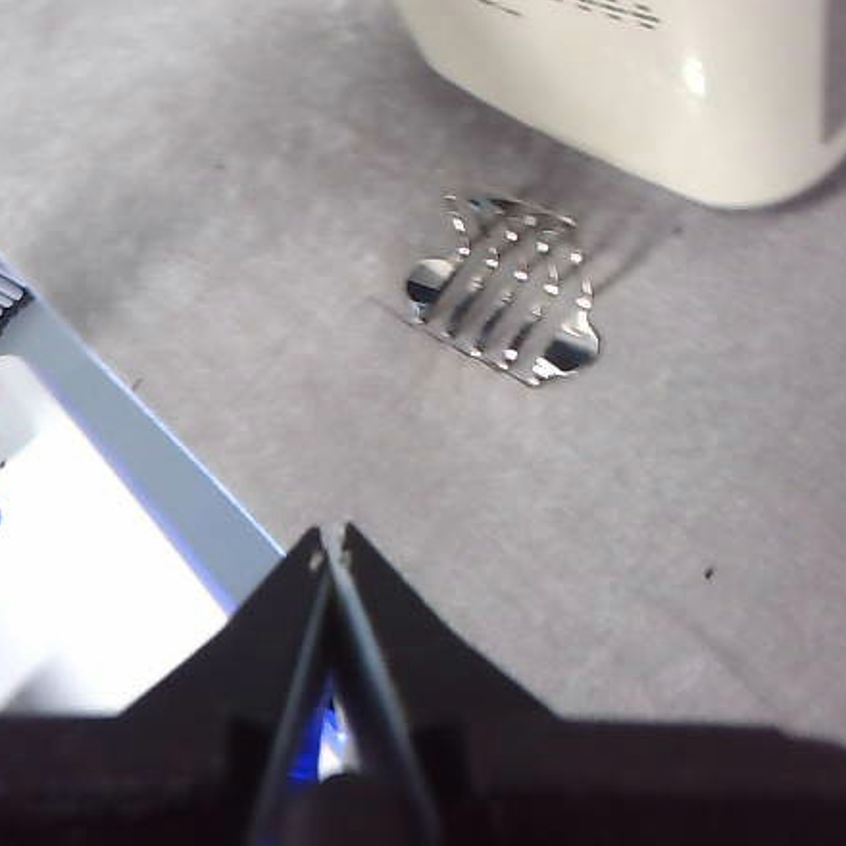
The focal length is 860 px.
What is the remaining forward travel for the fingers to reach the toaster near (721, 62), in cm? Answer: 22 cm.
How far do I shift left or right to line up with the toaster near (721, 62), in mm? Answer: Close to 137 mm to the right.
